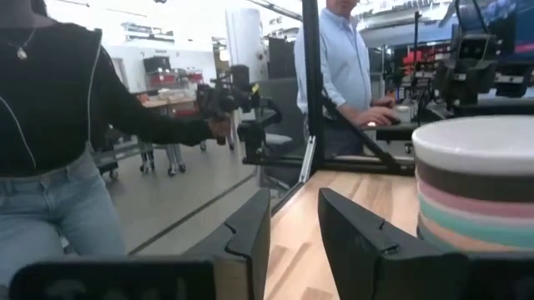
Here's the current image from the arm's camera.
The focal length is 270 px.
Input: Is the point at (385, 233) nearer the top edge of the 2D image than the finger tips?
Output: No.
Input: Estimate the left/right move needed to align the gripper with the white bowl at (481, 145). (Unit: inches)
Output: Right 7.0 in.
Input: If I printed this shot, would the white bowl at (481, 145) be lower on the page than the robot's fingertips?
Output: No.
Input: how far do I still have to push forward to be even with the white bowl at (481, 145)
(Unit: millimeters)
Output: 128 mm.
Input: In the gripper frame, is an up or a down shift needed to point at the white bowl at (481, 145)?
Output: Down.
